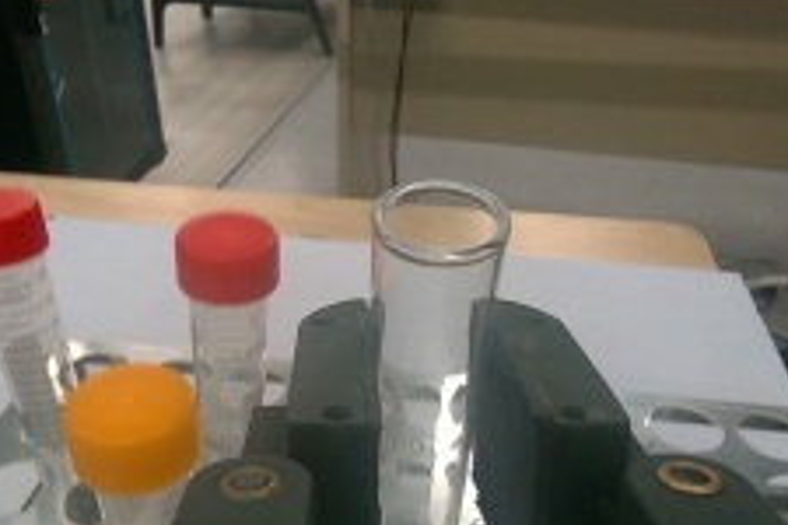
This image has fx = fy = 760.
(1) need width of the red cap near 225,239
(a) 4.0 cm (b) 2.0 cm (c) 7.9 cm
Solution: b
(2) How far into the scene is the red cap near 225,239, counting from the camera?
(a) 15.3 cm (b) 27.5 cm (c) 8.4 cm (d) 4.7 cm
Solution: a
